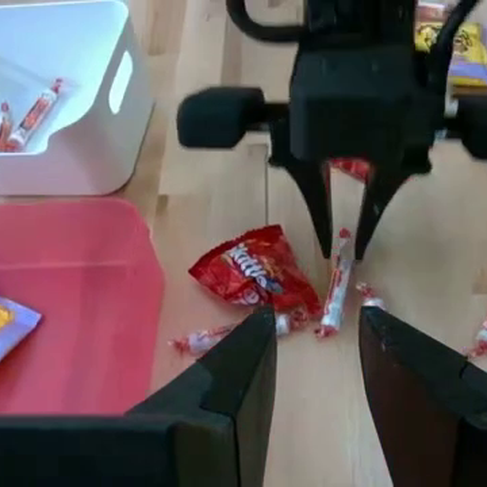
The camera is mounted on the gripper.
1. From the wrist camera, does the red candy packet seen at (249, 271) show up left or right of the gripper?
Left.
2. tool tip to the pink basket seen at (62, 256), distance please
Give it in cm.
I'd put it at 26 centimetres.
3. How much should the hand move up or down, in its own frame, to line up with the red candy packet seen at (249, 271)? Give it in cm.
It's 5 centimetres down in the gripper's frame.
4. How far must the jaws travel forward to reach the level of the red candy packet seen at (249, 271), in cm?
Estimated 16 centimetres.
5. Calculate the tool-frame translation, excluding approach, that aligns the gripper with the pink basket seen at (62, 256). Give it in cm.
It's 17 centimetres left and 6 centimetres down.
